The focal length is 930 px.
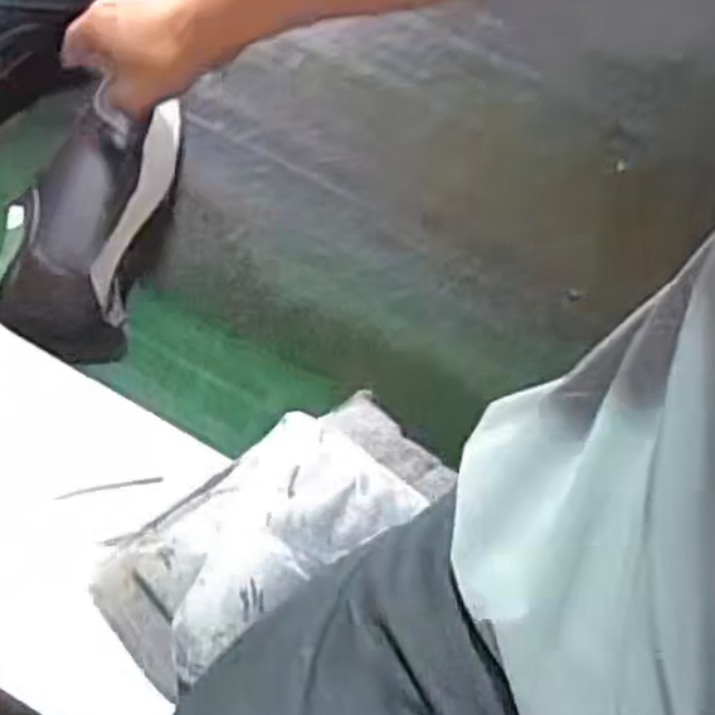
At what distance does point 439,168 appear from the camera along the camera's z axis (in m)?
0.911

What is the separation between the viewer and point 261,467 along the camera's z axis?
2.043 ft

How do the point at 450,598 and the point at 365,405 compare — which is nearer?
the point at 450,598

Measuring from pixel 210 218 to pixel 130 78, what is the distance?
20.8 centimetres

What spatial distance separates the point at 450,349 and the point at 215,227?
8.91 inches

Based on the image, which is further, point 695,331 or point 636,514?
point 636,514

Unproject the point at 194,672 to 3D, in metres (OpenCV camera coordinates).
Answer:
(-0.096, 0.188, 0.531)

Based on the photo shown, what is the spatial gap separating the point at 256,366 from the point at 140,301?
0.110 m

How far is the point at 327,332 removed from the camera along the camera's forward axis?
79.7cm

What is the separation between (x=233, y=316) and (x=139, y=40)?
9.60 inches

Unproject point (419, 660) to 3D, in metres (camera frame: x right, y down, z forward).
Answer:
(0.029, 0.147, 0.452)

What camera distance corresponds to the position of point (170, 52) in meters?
0.592

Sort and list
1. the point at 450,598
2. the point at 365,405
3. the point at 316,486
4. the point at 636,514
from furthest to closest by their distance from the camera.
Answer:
the point at 365,405 → the point at 316,486 → the point at 450,598 → the point at 636,514

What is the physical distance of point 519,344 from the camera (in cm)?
82.3

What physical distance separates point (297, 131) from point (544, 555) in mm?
600

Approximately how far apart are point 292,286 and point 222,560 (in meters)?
0.311

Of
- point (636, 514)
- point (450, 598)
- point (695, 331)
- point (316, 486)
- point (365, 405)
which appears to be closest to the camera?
point (695, 331)

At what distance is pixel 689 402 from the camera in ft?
1.126

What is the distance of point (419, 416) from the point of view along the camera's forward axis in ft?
2.520

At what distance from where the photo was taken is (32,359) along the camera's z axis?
0.681 metres

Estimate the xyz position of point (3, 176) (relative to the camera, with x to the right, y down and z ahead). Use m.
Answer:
(-0.357, -0.183, 0.912)

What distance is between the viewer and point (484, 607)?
0.405m
